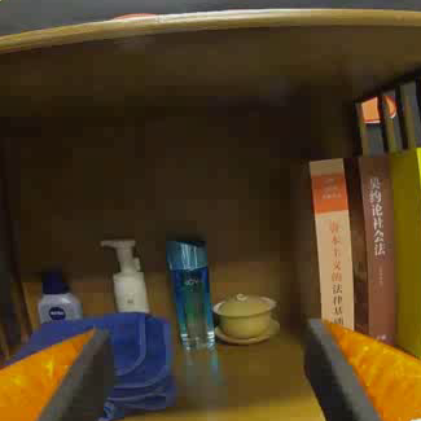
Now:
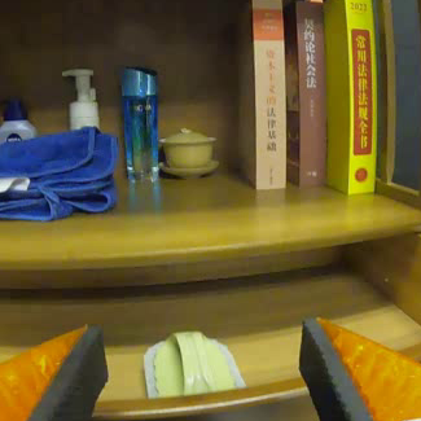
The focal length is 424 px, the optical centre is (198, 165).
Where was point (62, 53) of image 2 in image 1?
[97, 214]
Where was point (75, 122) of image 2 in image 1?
[121, 296]
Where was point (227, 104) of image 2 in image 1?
[283, 258]
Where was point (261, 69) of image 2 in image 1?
[324, 243]
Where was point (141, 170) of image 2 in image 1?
[197, 336]
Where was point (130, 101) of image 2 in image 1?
[179, 275]
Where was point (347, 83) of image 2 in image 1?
out of view
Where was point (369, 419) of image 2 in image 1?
on the gripper
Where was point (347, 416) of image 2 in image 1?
on the gripper
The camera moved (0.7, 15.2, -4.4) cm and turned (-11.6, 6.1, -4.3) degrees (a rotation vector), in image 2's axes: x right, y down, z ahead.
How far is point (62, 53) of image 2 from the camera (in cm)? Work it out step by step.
Match in image 1: (97, 214)
Lens distortion: too large to triangulate
Estimated depth ≈ 63.2 cm
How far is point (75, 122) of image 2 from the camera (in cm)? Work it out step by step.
Match in image 1: (121, 296)
Lens distortion: too large to triangulate
Estimated depth ≈ 61.6 cm
